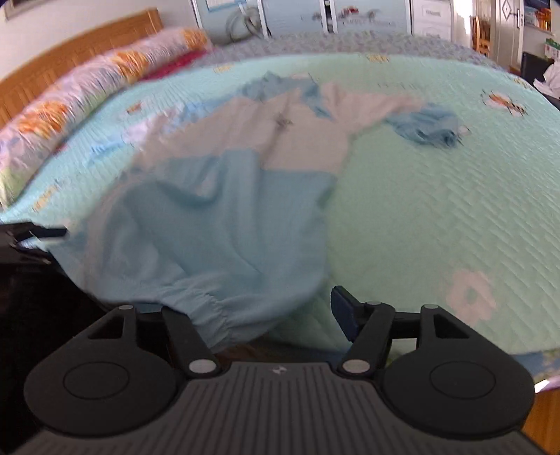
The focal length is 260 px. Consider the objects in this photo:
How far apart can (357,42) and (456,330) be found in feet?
4.241

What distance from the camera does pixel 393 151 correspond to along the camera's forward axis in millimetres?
321

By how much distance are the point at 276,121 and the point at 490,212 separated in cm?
35.5

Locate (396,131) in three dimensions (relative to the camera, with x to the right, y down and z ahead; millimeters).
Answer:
(175, -149, 355)

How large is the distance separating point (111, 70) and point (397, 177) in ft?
4.058

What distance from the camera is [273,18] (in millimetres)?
1866

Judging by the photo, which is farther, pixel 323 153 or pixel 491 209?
pixel 323 153

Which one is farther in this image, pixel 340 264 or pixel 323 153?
pixel 323 153

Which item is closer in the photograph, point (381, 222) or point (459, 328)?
point (459, 328)

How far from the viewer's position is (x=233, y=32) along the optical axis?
202.9 centimetres

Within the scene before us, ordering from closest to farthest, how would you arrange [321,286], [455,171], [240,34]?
1. [321,286]
2. [455,171]
3. [240,34]

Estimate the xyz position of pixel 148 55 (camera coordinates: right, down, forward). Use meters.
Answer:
(-0.681, -0.889, 0.989)

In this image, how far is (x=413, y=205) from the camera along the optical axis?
9.90 inches

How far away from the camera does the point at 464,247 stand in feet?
0.667

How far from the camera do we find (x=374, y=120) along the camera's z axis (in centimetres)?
38.7

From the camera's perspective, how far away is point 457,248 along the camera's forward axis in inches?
8.05

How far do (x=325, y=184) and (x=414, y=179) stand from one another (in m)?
0.109

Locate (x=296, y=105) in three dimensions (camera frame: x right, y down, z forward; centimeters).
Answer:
(3.0, -24.2, 47.1)

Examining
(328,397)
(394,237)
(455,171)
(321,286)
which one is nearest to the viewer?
(328,397)

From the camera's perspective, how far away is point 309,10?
173.7 centimetres

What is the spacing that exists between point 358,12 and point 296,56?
1618 mm

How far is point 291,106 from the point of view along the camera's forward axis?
0.471 metres

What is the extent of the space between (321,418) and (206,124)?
522 mm
